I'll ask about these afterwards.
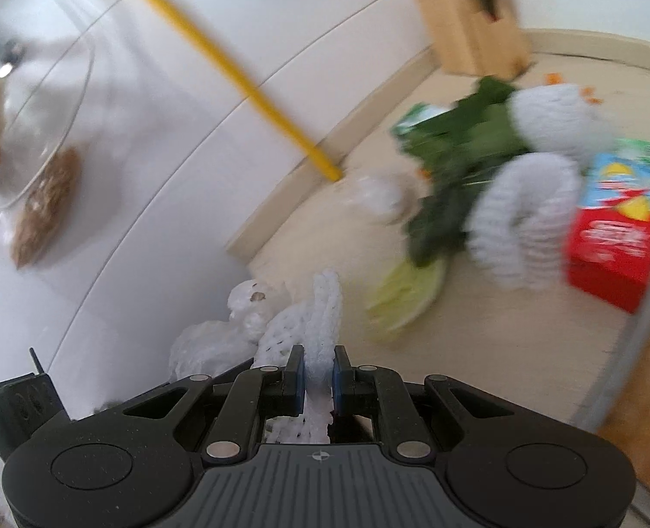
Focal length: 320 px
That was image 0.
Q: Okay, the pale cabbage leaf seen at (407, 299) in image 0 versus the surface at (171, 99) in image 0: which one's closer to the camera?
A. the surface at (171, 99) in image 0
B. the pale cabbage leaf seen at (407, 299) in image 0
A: B.
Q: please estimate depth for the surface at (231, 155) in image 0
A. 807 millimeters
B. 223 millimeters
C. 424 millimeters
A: C.
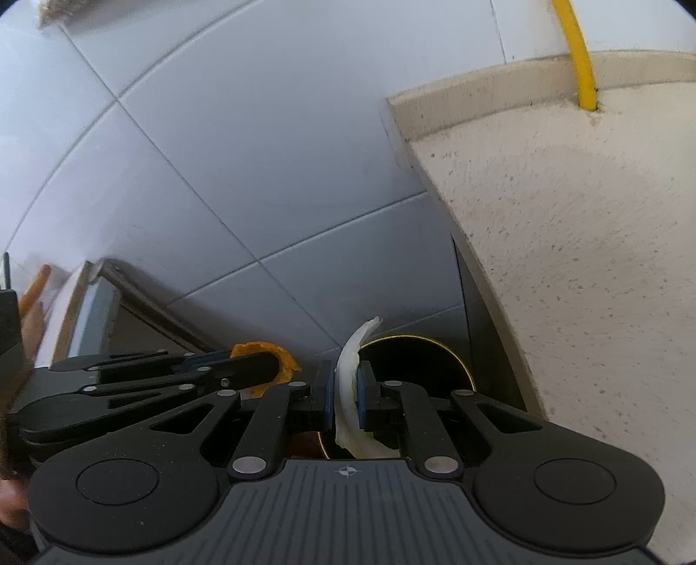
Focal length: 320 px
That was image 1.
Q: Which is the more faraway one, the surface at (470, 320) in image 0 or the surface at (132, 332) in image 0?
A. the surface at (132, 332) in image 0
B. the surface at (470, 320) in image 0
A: A.
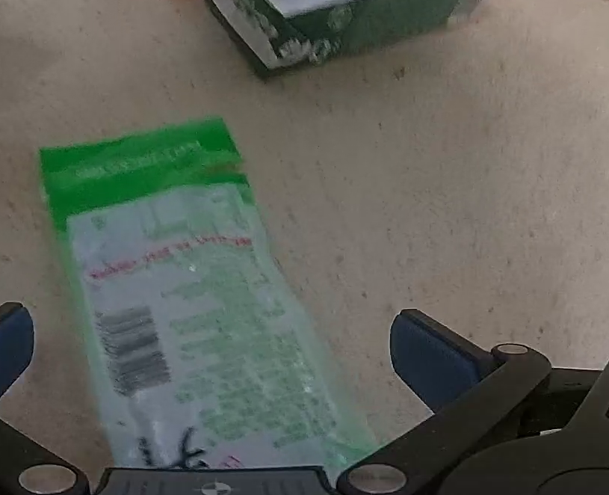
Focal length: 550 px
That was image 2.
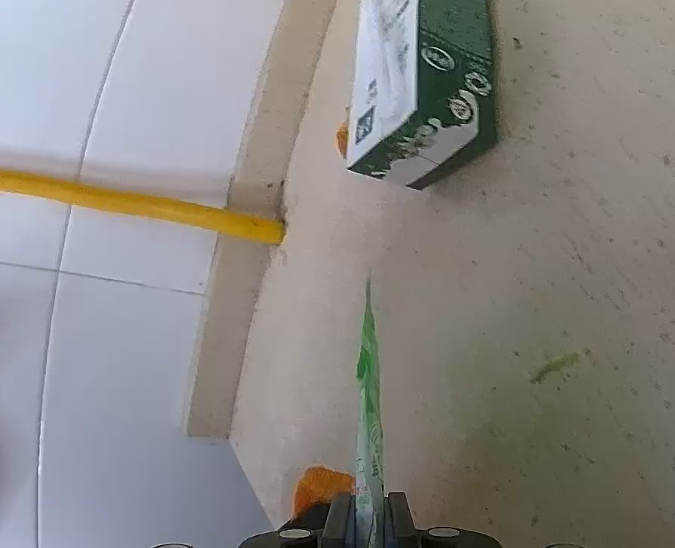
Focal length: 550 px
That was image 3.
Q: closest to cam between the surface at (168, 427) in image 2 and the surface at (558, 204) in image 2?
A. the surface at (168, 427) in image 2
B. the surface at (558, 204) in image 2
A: A.
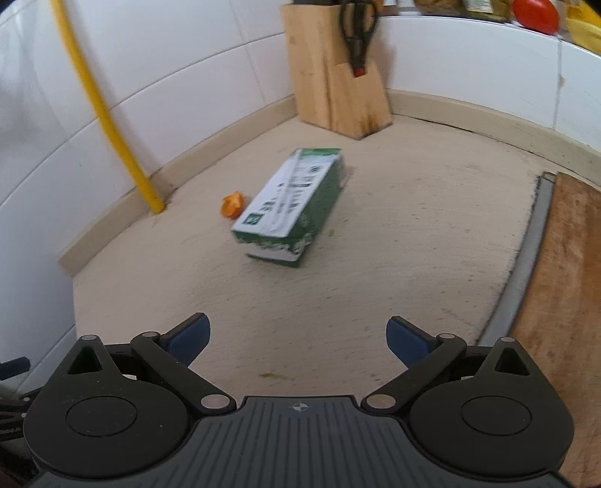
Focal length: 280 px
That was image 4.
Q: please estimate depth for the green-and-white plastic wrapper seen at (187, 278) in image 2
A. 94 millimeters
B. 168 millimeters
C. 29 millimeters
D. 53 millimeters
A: B.
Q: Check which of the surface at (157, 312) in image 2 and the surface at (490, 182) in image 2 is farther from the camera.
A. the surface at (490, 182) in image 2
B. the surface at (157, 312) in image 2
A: A.
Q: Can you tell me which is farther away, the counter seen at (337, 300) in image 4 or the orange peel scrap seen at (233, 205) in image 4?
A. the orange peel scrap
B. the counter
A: A.
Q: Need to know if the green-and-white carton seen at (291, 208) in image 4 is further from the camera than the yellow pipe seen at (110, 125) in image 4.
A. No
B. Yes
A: A.
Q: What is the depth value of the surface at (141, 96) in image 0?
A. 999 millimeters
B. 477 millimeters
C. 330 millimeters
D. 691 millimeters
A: C.
